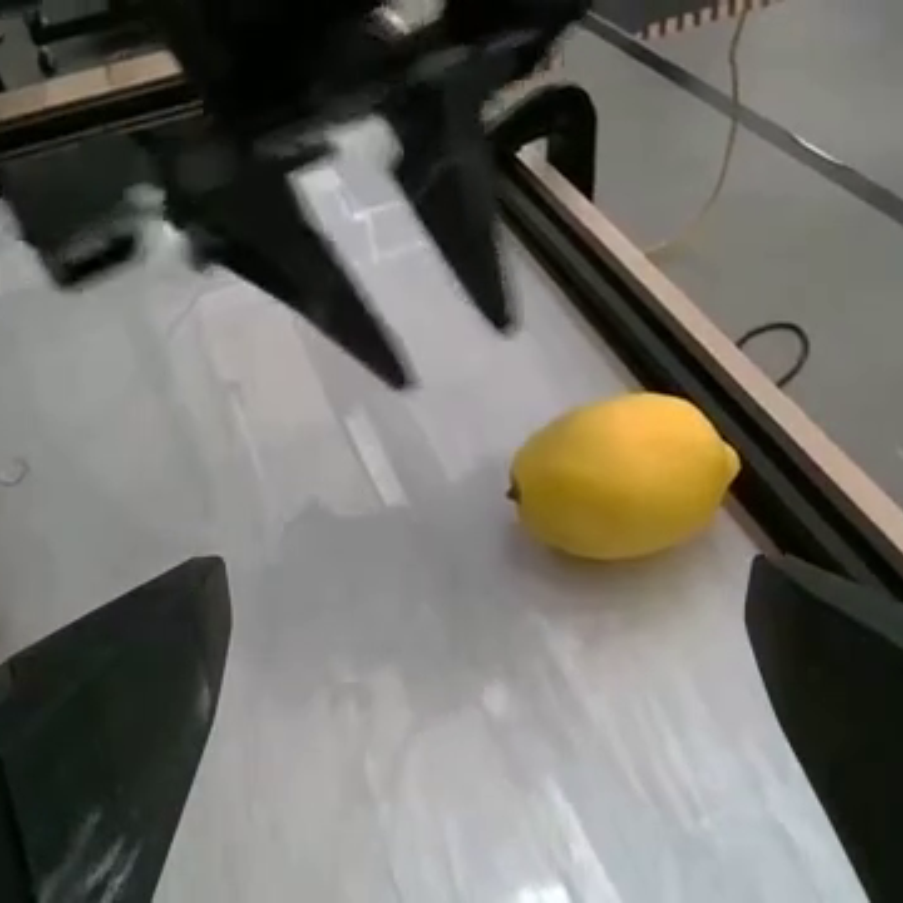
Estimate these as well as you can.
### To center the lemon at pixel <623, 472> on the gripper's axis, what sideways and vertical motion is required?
Right: 5.2 cm / down: 3.5 cm.

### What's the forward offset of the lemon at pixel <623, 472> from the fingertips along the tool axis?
Approx. 13.2 cm.

